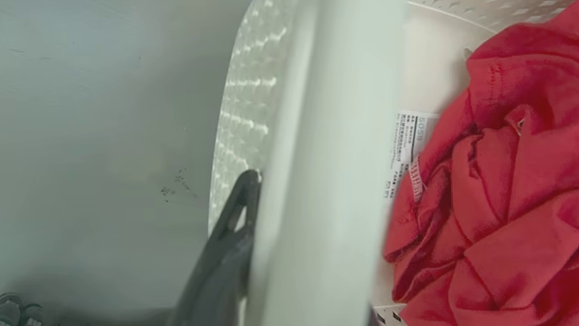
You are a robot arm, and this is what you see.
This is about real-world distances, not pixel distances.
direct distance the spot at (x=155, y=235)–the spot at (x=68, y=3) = 0.218 m
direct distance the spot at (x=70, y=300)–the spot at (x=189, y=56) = 0.251 m
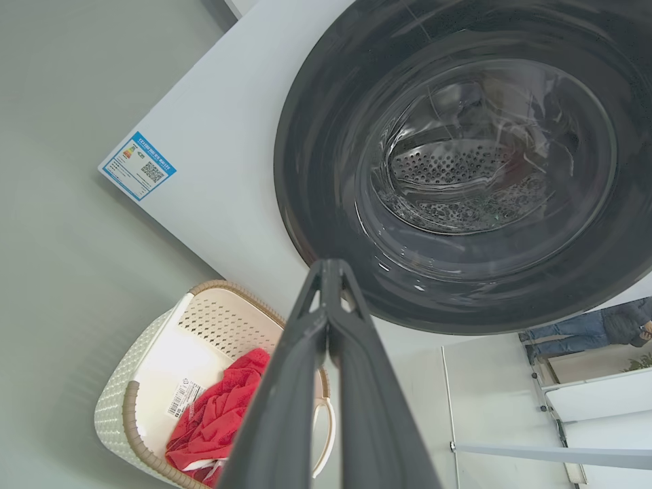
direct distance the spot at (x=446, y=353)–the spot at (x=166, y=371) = 1.229 m
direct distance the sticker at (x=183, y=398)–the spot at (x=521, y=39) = 0.569 m
